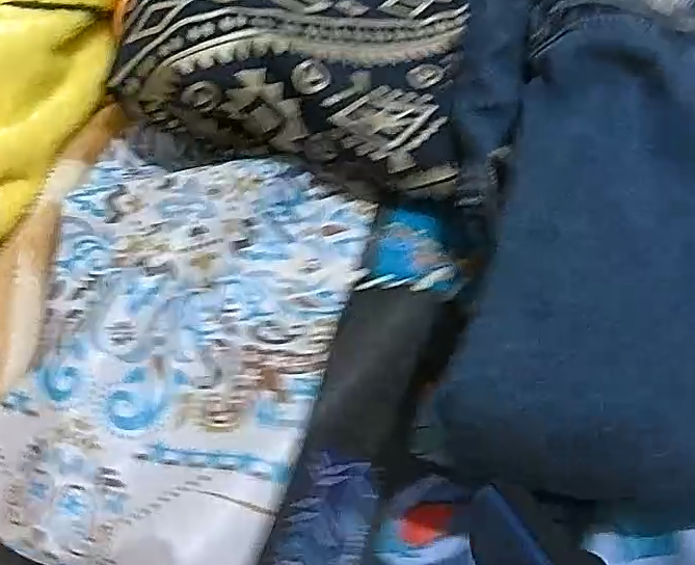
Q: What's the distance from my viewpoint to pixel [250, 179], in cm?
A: 23.5 cm
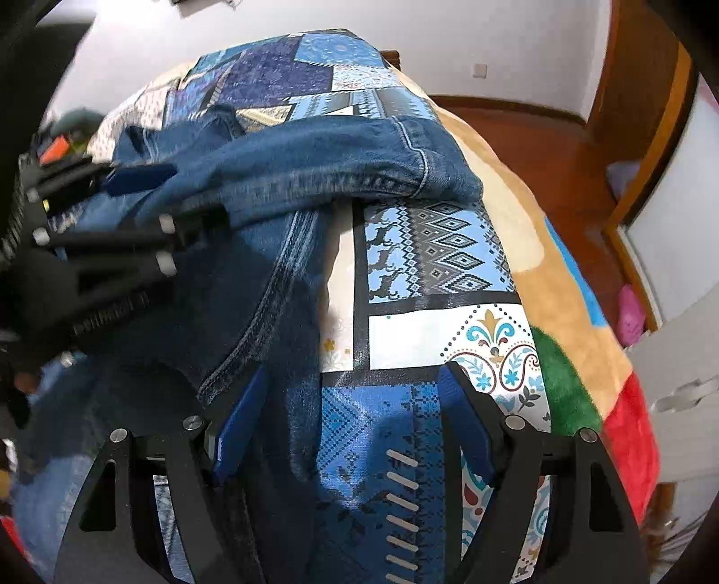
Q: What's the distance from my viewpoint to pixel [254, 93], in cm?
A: 36.6 cm
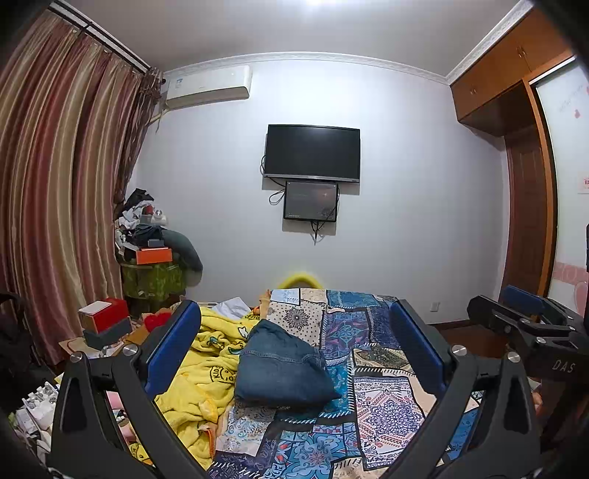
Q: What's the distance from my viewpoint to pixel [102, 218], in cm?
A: 129.2 cm
